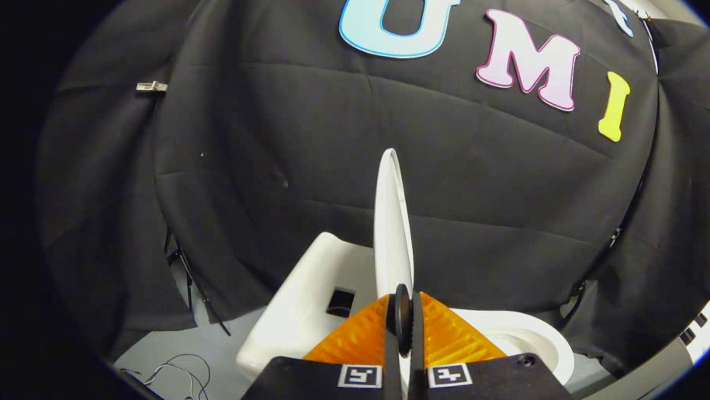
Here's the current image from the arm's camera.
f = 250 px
Operator: Say the depth of the spot at pixel (285, 51). (in millimetres)
Robot: The depth is 560 millimeters.
Operator: how far away is the spot at pixel (381, 8) from the camera in this shot
(in millimetres)
Robot: That's 501 millimeters.
Operator: Estimate how far from the lens the spot at pixel (339, 333) is. (in millimetres)
Robot: It's roughly 102 millimeters from the lens.
Operator: the spot at pixel (282, 321) or the spot at pixel (319, 103) nearer to camera
Robot: That would be the spot at pixel (282, 321).
